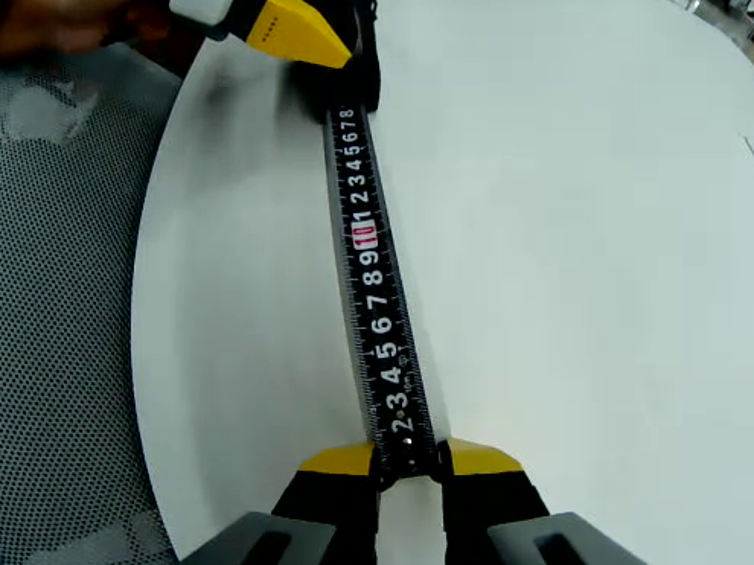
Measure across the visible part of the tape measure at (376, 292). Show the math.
Physical size ≈ 2.5 cm
Opposite edges: (342, 300), (402, 287)
Apparent size = √((402 − 342)² + (300 − 287)²) = 61 px
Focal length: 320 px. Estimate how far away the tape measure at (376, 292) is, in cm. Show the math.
Distance from the camera = focal length × physical size ÷ apparent size = 320 × 2.5 ÷ 61 = 13.1 cm
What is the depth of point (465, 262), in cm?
14.5
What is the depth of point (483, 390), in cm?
13.0
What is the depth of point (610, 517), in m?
0.107
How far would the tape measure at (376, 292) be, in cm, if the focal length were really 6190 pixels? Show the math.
Distance from the camera = focal length × physical size ÷ apparent size = 6190 × 2.5 ÷ 61 = 253.7 cm
